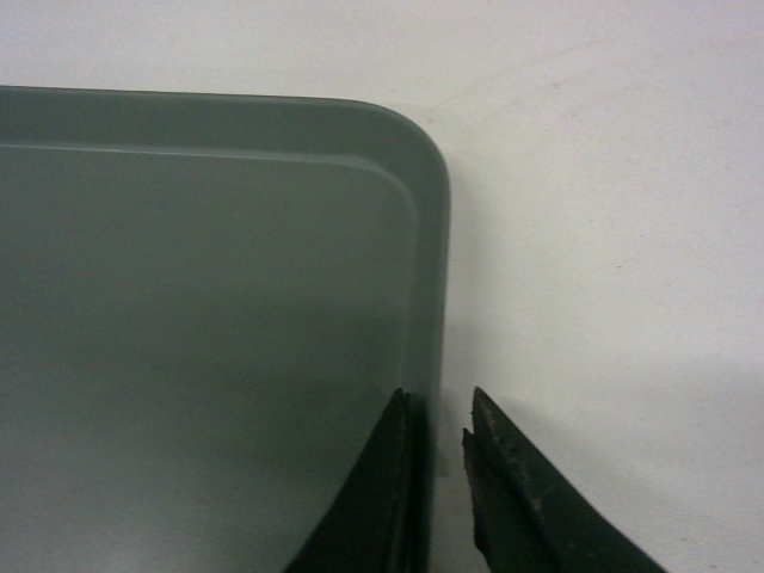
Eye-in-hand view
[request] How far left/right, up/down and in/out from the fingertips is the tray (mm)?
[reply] left: 56, then up: 12, then forward: 43
